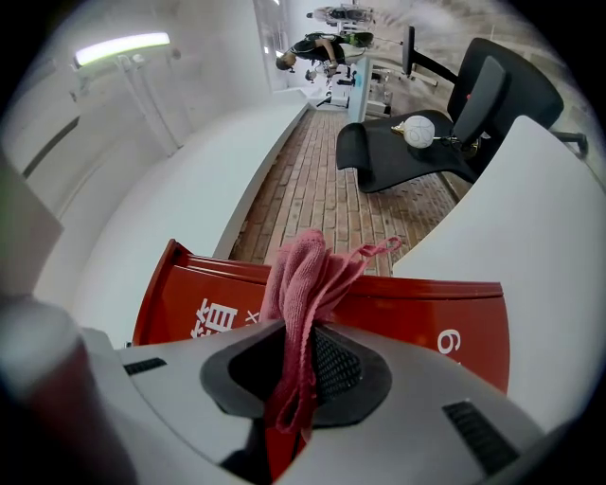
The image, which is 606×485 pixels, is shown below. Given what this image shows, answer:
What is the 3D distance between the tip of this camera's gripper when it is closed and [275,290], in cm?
2.5

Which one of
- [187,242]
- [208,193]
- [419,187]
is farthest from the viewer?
[419,187]

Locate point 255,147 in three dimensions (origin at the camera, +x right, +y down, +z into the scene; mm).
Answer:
(-318, -742, 873)

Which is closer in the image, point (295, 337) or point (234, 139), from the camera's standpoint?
point (295, 337)

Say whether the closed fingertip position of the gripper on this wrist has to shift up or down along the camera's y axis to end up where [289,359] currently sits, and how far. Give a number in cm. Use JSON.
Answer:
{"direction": "down", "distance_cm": 2.9}

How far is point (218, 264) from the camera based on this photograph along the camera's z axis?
150 mm

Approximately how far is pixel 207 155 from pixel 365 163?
1156 mm

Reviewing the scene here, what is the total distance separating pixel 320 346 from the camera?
8.6 cm

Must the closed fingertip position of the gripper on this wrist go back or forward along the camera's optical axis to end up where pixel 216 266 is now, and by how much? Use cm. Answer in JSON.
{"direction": "forward", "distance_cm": 4.2}

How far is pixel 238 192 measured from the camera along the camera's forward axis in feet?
2.038

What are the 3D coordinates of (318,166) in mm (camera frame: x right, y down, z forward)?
(137, -600, 928)

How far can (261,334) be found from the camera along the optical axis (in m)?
0.078

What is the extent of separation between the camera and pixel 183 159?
976 mm

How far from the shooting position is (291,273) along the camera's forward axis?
10.8 centimetres

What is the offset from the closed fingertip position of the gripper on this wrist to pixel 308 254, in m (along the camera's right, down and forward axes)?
(0.014, -0.050, 0.001)

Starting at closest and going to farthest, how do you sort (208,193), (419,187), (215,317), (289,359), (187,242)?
(289,359) < (215,317) < (187,242) < (208,193) < (419,187)

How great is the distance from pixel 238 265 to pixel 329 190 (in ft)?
2.542

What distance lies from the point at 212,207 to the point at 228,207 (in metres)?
0.093

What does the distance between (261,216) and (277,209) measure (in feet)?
0.302

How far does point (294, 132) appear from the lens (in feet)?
4.323

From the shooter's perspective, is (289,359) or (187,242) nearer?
(289,359)

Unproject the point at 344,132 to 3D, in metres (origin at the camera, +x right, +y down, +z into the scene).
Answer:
(0.260, -0.687, 0.671)

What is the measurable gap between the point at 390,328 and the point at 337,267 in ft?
0.256

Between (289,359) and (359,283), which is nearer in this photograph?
(289,359)

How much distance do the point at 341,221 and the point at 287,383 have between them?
67.3 cm

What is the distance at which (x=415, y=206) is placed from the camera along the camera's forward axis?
0.710m

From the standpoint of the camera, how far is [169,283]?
13.7 centimetres
